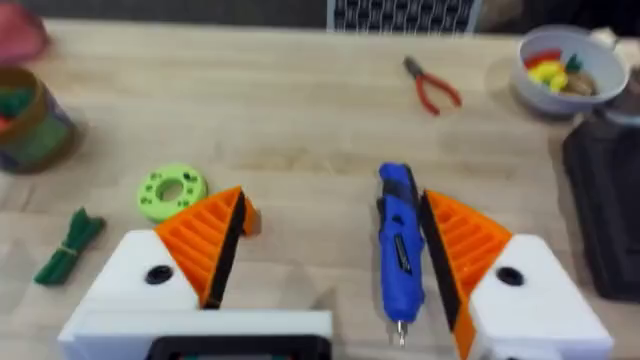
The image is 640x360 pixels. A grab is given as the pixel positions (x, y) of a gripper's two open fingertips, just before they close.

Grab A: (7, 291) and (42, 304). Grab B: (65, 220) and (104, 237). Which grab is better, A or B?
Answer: B

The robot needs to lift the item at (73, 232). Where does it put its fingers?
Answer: [[51, 248], [86, 260]]

